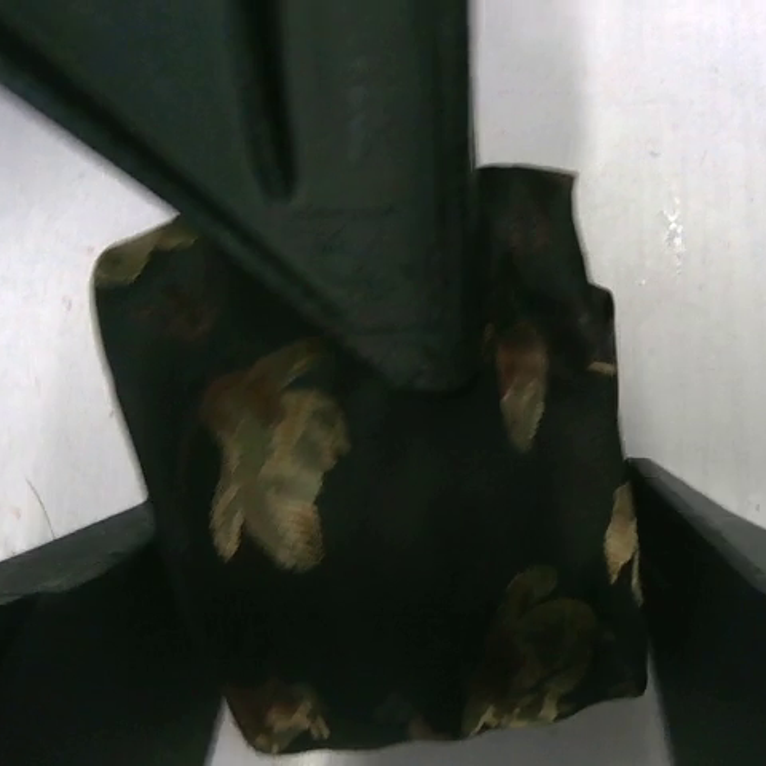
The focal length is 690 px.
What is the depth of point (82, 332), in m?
0.171
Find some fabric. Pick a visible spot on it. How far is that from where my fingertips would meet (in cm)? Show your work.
Where the fingertips would meet: at (444, 470), depth ≈ 14.9 cm
Fabric: at (399, 525), depth ≈ 9.0 cm
Forward = object depth − fingertip depth = 9.0 − 14.9 = -5.9 cm
Right of the fingertips ≈ -0.4 cm
Down from the fingertips ≈ 0.1 cm
Total distance = √(forward² + right² + down²) = √((-5.9)² + (-0.4)² + 0.1²) = 5.9 cm
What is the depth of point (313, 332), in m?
0.091
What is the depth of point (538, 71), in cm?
17.7
